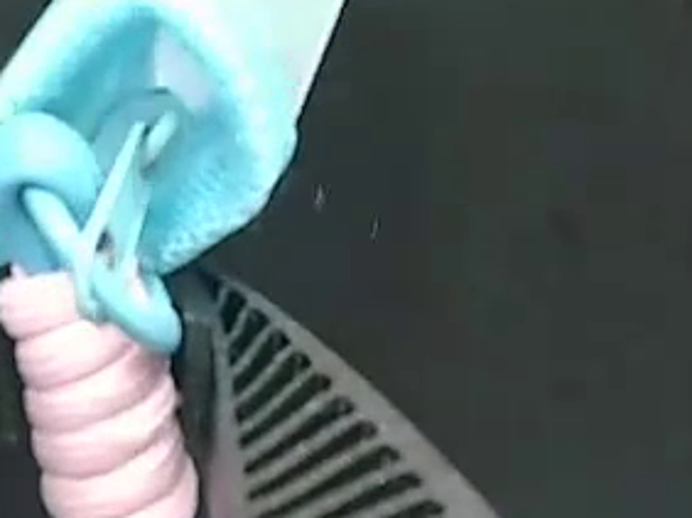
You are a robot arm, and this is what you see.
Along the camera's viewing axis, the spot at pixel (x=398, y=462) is 10 centimeters out.
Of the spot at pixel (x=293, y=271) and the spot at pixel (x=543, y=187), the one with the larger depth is the spot at pixel (x=543, y=187).
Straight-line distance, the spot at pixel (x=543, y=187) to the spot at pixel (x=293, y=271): 10 centimeters.
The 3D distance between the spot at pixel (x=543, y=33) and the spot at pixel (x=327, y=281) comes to 14 centimeters.
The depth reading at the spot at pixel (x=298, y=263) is 32 centimeters.
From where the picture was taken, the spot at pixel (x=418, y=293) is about 34 centimeters away.
